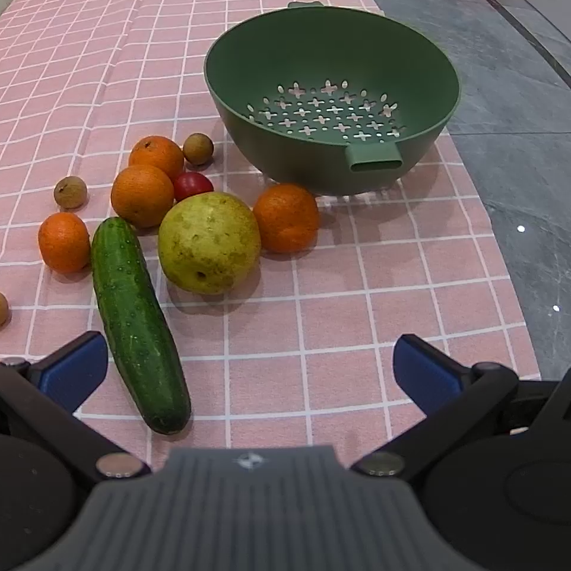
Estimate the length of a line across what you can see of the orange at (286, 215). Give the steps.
True span: about 4.6 cm
Opposite edges: (278, 184), (296, 251)
Span in pixels = sqrt((296 - 278)^2 + (251 - 184)^2) = 69 px
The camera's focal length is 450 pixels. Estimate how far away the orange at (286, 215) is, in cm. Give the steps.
Distance from the camera = focal length * true span / span in pixels = 450 * 4.6 / 69 = 30.0 cm
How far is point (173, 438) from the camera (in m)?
0.238
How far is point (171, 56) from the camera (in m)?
0.479
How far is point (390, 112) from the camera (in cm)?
39.1
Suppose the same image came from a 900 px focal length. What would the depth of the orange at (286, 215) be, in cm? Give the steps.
Distance from the camera = focal length * true span / span in pixels = 900 * 4.6 / 69 = 60.0 cm
